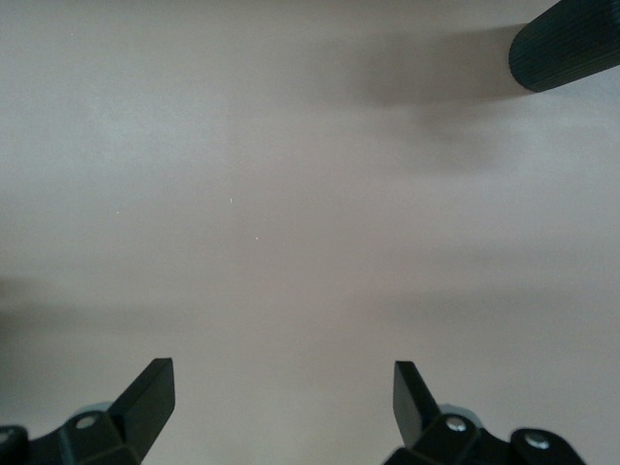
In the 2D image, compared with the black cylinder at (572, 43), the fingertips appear lower.
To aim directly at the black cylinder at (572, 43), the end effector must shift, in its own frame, up.
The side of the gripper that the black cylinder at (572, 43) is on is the right.
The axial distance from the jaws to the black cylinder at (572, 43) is 0.246 meters.
